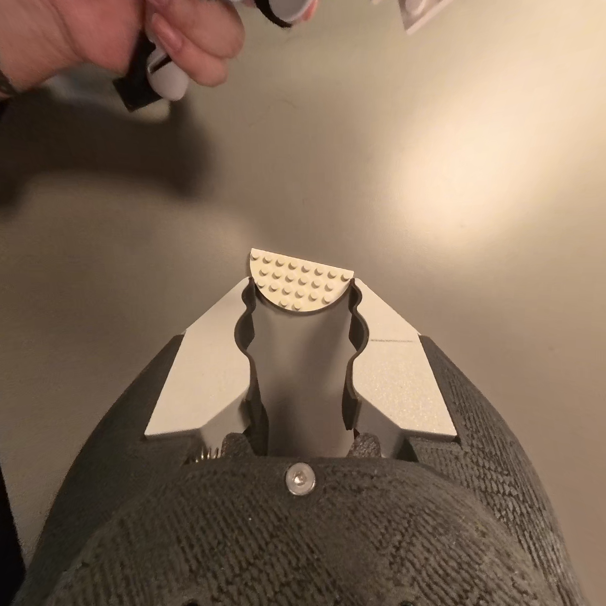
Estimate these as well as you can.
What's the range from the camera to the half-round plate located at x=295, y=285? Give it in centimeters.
15.2 cm.
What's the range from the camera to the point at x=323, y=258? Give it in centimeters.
15.9 cm.
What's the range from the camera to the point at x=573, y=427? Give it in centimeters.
14.1 cm.
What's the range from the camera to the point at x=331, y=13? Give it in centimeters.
19.6 cm.
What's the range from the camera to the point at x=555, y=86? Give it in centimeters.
18.5 cm.
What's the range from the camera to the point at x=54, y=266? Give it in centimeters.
15.6 cm.
